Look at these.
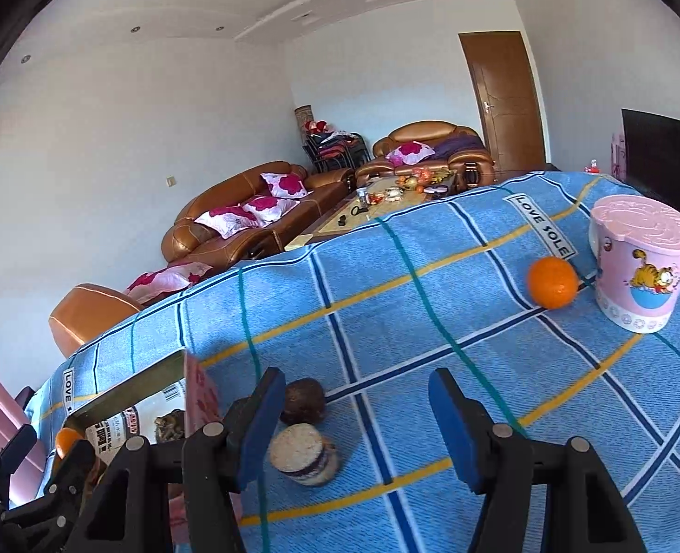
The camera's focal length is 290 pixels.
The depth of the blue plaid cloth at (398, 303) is 0.24 meters.
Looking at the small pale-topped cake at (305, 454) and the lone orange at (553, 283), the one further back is the lone orange.
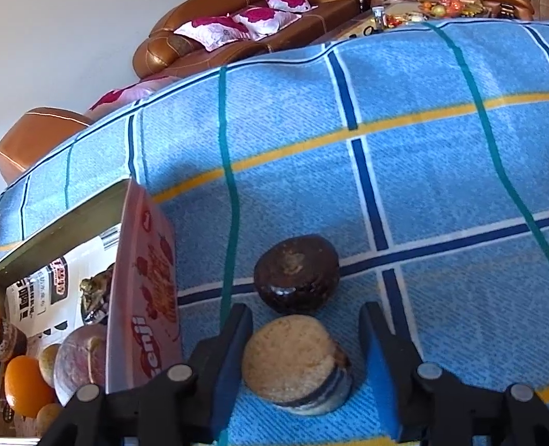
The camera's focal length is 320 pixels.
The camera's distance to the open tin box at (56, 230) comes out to 0.19 meters.
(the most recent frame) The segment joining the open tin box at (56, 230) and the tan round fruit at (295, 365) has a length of 0.20 meters.
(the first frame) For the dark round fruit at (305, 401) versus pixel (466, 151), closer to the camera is the dark round fruit at (305, 401).
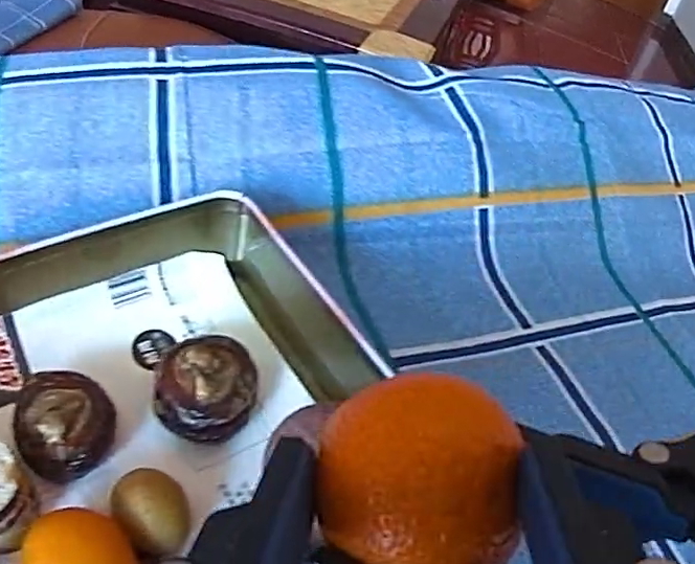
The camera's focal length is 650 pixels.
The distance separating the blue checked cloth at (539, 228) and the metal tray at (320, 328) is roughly 0.16 meters.
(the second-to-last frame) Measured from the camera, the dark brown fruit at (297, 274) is 0.12 meters away.
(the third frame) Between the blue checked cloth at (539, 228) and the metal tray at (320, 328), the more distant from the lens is the blue checked cloth.
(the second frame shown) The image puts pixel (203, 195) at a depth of 0.20 meters.
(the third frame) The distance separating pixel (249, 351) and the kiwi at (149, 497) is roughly 0.09 meters.
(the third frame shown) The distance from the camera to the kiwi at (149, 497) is 0.18 meters.
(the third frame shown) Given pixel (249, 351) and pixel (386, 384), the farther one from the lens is pixel (249, 351).
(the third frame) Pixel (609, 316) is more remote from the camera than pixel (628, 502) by 0.19 meters.
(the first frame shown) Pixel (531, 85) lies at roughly 2.50 meters from the camera.
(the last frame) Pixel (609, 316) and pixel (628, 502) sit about 0.21 meters from each other.
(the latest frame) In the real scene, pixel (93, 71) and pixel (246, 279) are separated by 0.12 meters, point to point.
